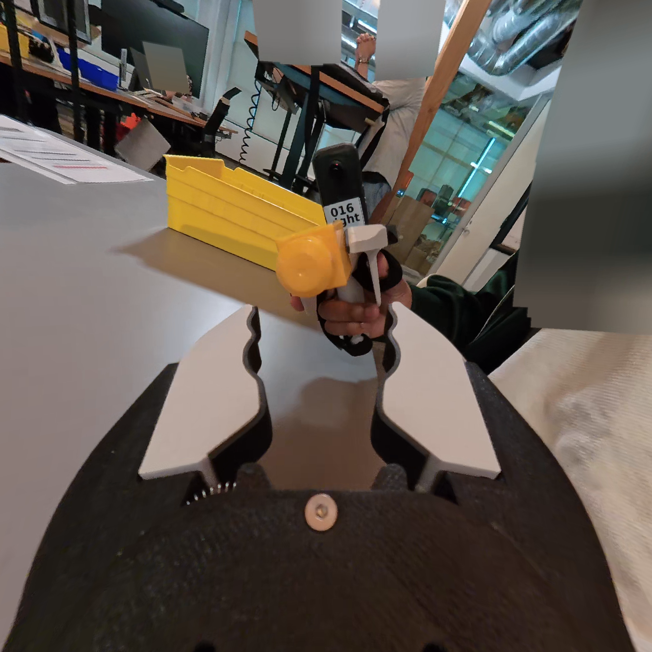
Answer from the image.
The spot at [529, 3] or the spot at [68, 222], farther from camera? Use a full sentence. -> When the spot at [529, 3] and the spot at [68, 222] are compared by camera distance, the farther is the spot at [529, 3].
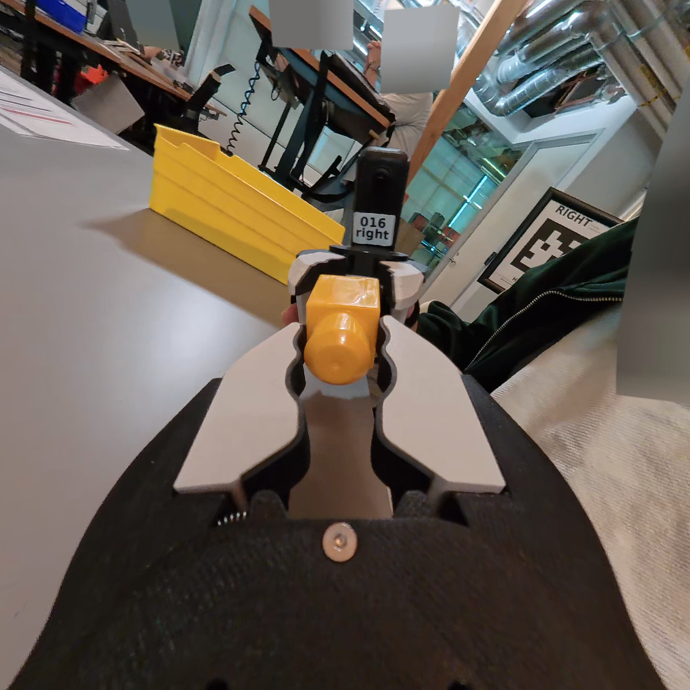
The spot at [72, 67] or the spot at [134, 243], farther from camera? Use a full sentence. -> When the spot at [72, 67] and the spot at [134, 243] are compared by camera distance, the farther is the spot at [72, 67].
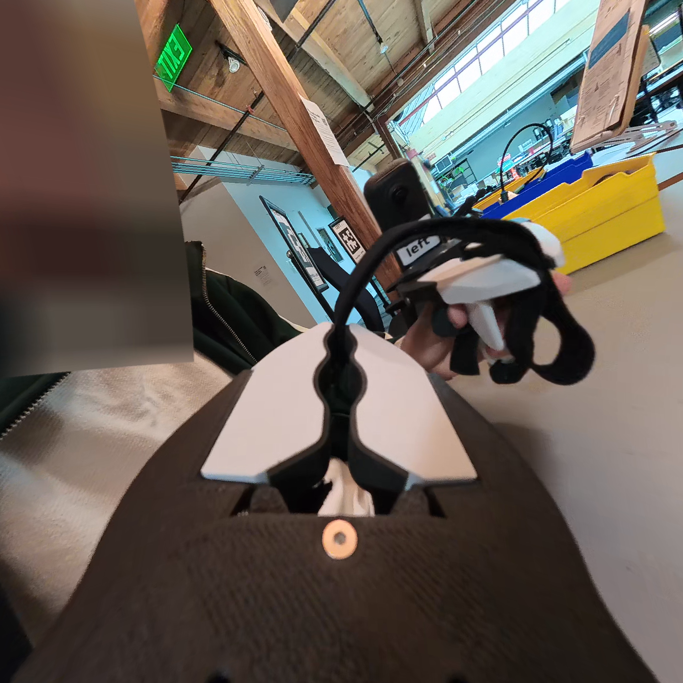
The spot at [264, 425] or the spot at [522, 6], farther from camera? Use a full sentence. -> When the spot at [264, 425] and the spot at [522, 6] are compared by camera distance, the farther is the spot at [522, 6].
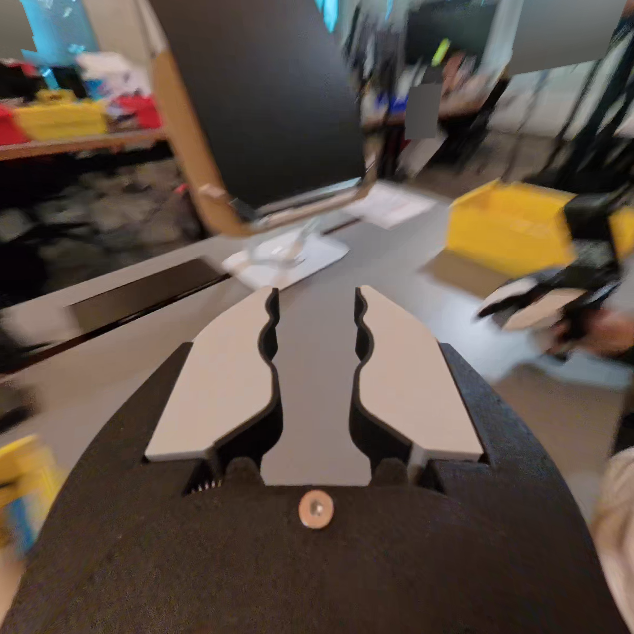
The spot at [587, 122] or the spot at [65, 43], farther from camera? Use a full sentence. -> When the spot at [587, 122] and the spot at [65, 43] are compared by camera distance, the farther is the spot at [65, 43].
